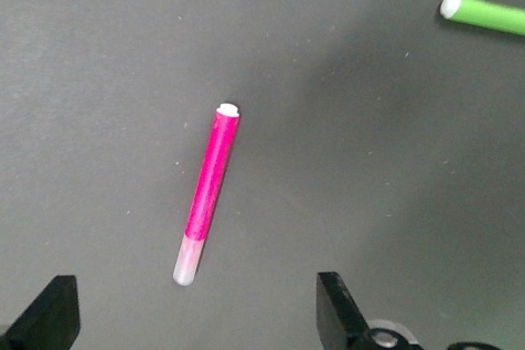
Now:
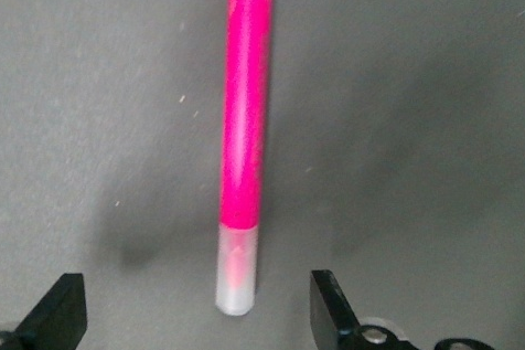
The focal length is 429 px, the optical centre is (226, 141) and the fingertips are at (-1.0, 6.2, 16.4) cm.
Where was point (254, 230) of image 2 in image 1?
[202, 241]
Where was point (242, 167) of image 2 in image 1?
[202, 210]
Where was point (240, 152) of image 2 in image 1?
[203, 202]
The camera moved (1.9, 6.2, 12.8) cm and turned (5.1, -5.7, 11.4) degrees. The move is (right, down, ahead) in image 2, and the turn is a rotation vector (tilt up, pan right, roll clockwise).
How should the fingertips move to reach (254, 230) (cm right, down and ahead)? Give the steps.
Match in image 1: (202, 241)
Lens distortion: small
Corrected for the turn = (202, 241) rotated by (-5.1, 5.7, -11.4) degrees = (269, 281)
Shift in y = 281 − 230 = 51 px
Pixels from centre = 281 − 141 = 140 px
Depth = (focal length × move down − pixels from centre × move ahead) ÷ shift = (429 × 6.2 − 140 × 12.8) ÷ 51 = (2659.8 − 1792) ÷ 51 = 867.8 ÷ 51 = 17.0 cm
Right of the camera = (x − centre x) × depth ÷ focal length = (254 − 226) × 17.0 ÷ 429 = 1.1 cm
Down from the camera = (y − centre y) × depth ÷ focal length = (230 − 141) × 17.0 ÷ 429 = 3.5 cm
From the fingertips = (right, down, depth) − fingertips = (1.1, 3.5, 17.0) − (-1.0, 6.2, 16.4) = (2.1, -2.7, 0.6) cm
Would the fingertips close on that exact spot? no
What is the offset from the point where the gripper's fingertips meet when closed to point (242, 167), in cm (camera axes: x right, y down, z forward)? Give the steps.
Match in image 1: (202, 210)
Lens distortion: small
Corrected for the turn = (202, 210) rotated by (-5.1, 5.7, -11.4) degrees = (263, 249)
Shift in y = 249 − 167 = 82 px
Pixels from centre = 249 − 141 = 108 px
Depth = (focal length × move down − pixels from centre × move ahead) ÷ shift = (429 × 6.2 − 108 × 12.8) ÷ 82 = (2659.8 − 1382.4) ÷ 82 = 1277.4 ÷ 82 = 15.6 cm
Right of the camera = (x − centre x) × depth ÷ focal length = (242 − 226) × 15.6 ÷ 429 = 0.6 cm
Down from the camera = (y − centre y) × depth ÷ focal length = (167 − 141) × 15.6 ÷ 429 = 0.9 cm
From the fingertips = (right, down, depth) − fingertips = (0.6, 0.9, 15.6) − (-1.0, 6.2, 16.4) = (1.6, -5.3, -0.8) cm
Would the fingertips close on that exact spot? no
